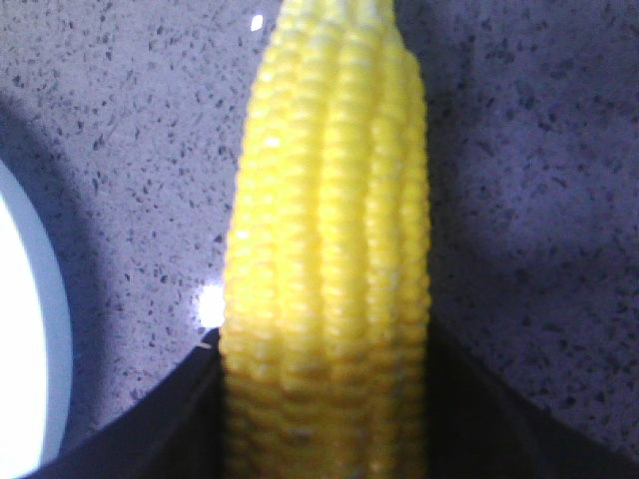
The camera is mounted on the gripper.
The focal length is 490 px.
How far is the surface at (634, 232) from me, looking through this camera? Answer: Approximately 11.6 centimetres
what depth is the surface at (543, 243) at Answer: Approximately 12.2 centimetres
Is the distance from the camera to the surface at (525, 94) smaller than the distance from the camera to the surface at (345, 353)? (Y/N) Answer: N
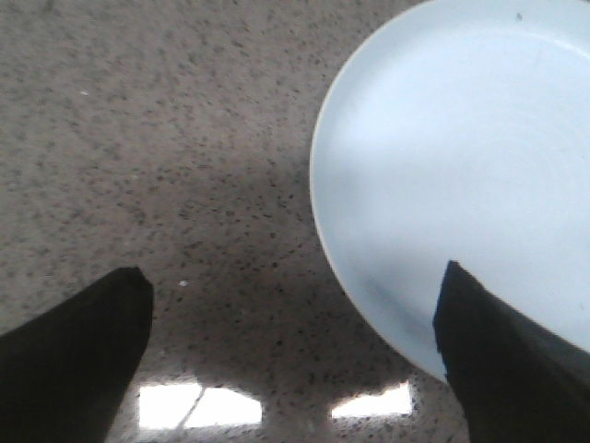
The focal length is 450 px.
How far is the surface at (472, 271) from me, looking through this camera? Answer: Approximately 19.9 centimetres
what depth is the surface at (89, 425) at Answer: Approximately 8.2 centimetres
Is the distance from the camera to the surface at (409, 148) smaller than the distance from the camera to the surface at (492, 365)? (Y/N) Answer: N
